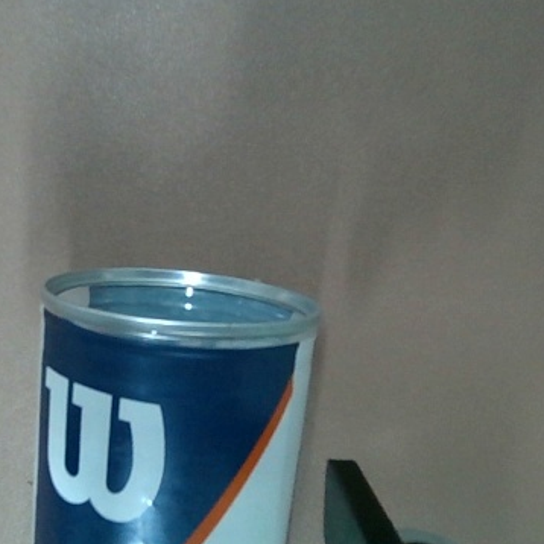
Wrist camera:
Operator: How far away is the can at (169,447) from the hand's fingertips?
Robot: roughly 1.7 inches
